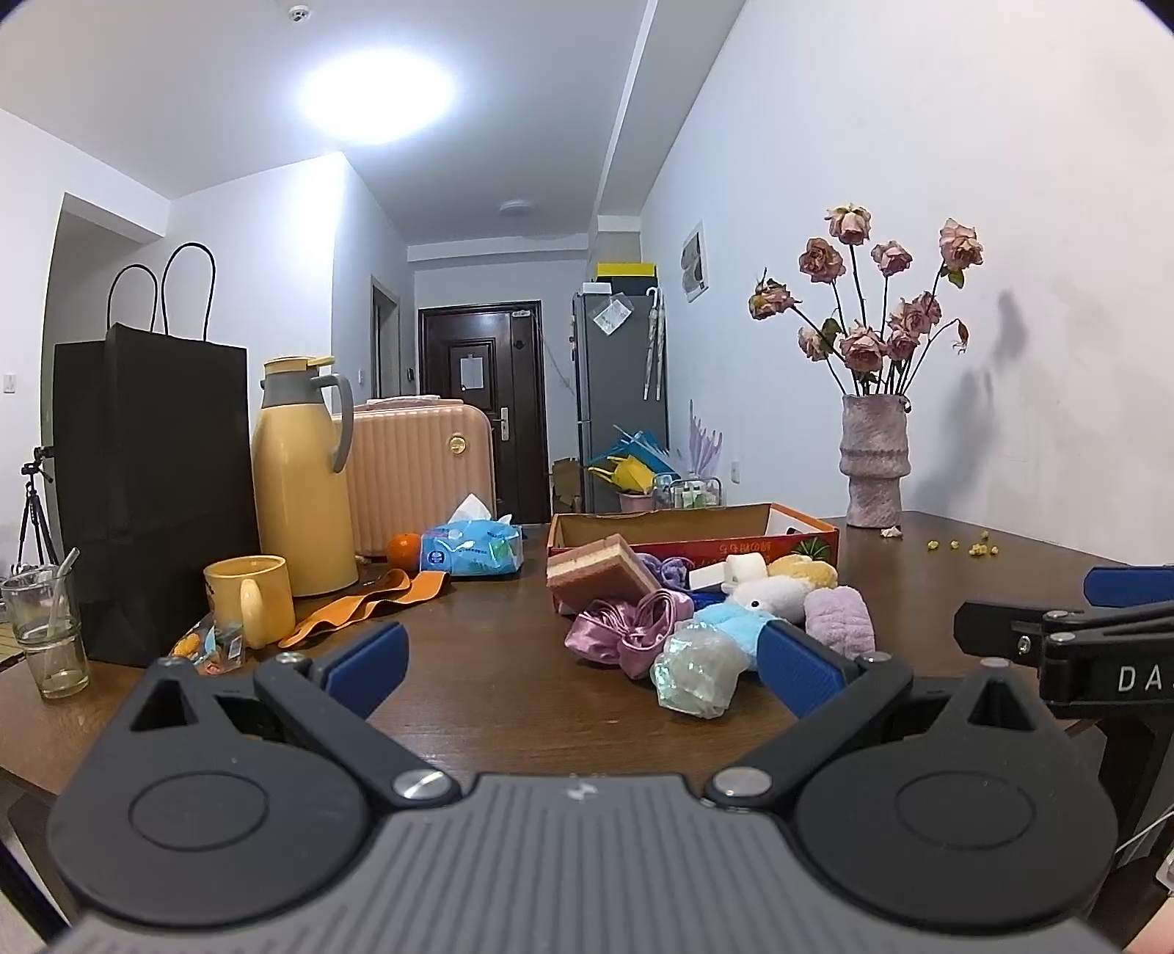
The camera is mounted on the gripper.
[request] If the camera may only move in a straight line, which of the tissue pack or the pink satin scrunchie is the shorter trip to bump? Return JSON.
[reply] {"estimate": "the pink satin scrunchie"}
[request] Facing the same way as the lens, would the yellow thermos be off to your right or left? Return JSON.
[reply] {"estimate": "left"}
[request] Suppose the robot wants the yellow mug to leave its view as fast as possible. Should it rotate the camera right or left? Return JSON.
[reply] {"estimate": "right"}
[request] Were the yellow mug swapped with the tissue pack, would the yellow mug move toward the left side of the frame? Return JSON.
[reply] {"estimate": "no"}
[request] If a torch held at the camera lights two identical objects, which ends up lit more strongly, the tissue pack or the pink satin scrunchie? Return JSON.
[reply] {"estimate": "the pink satin scrunchie"}
[request] Does the left side of the frame lie nearer to the yellow thermos than the right side does? Return JSON.
[reply] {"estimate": "yes"}
